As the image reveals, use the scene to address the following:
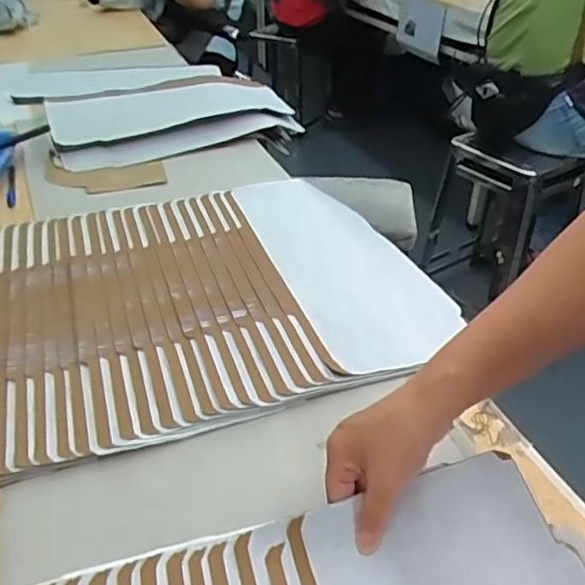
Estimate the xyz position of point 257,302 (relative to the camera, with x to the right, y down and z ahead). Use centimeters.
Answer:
(-3.8, 1.1, 65.1)

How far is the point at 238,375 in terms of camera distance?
0.565m

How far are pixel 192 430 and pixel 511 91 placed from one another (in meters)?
1.259

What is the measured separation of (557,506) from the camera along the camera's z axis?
1.509 ft

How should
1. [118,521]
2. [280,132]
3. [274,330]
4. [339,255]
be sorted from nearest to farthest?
[118,521]
[274,330]
[339,255]
[280,132]

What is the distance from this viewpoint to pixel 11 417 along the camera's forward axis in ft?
1.725

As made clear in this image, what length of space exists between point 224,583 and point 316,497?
5.48 inches

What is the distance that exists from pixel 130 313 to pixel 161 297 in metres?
0.042

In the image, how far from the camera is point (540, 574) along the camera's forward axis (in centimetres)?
39.9

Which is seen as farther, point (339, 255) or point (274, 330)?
point (339, 255)

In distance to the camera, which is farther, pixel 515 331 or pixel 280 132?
pixel 280 132

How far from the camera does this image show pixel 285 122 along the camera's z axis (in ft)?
3.494

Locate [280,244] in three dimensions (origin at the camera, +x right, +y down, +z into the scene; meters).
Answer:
(-0.014, -0.059, 0.734)

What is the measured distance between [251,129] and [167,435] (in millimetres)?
634

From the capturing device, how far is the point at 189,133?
3.203ft

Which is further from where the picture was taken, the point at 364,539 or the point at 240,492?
the point at 240,492

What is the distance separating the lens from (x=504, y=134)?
1.433 meters

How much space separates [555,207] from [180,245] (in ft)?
3.603

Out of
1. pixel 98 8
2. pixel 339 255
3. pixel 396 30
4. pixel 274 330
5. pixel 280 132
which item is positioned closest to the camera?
pixel 274 330

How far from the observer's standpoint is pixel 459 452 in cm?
50.9

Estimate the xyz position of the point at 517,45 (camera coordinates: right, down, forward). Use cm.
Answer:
(53.4, -58.7, 142.8)

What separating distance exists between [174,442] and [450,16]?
1739 millimetres

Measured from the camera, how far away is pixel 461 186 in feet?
6.055
